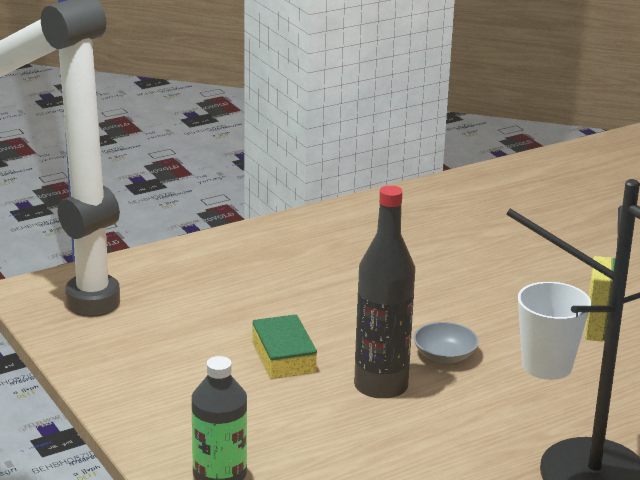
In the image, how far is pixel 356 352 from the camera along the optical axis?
212.8 centimetres

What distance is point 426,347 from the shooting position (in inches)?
88.10

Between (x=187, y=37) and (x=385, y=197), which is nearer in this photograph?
(x=385, y=197)

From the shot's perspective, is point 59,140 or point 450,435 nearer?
point 450,435

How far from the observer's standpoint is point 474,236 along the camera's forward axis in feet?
8.39

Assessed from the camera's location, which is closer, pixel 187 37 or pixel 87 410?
pixel 87 410

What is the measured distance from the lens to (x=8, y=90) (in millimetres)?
4777

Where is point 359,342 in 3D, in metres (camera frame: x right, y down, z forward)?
(0.054, 0.140, 2.110)

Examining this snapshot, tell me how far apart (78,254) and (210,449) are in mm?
481

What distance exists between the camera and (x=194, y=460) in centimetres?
194.7

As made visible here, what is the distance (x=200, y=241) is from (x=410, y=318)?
1.770ft

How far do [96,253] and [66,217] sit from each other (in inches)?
2.77

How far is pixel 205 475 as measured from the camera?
1940 mm

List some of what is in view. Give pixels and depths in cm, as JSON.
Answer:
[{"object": "bottle", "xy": [385, 305], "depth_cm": 205.9}]

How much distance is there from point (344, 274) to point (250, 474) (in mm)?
538

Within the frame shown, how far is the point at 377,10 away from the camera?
2975 mm

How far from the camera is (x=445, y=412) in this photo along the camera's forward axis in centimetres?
210.4

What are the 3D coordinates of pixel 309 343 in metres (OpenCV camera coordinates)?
(-0.015, 0.146, 2.181)
